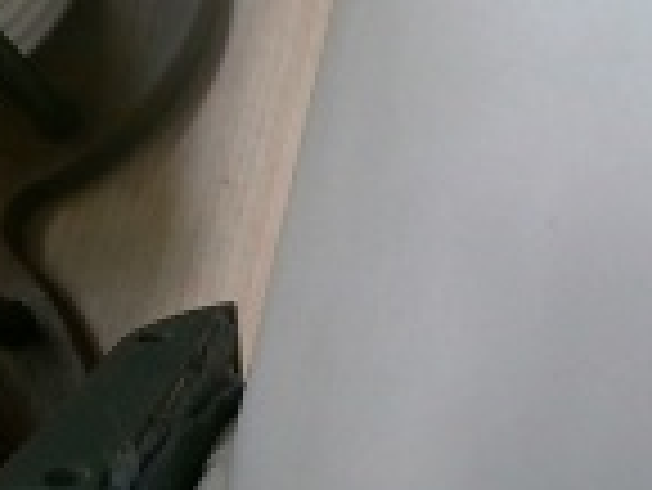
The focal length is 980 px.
Ranking the surface at (65, 20) and the surface at (415, 483) by depth, the farther comes out as the surface at (65, 20).
The 3D distance between the surface at (258, 267) and the surface at (38, 411) comes to 0.046 m.
The camera depth at the surface at (137, 456) is 0.070 m.
Along the camera's viewing axis, the surface at (87, 231) is 0.191 m out.
The camera sees the surface at (290, 146) at a depth of 0.193 m.
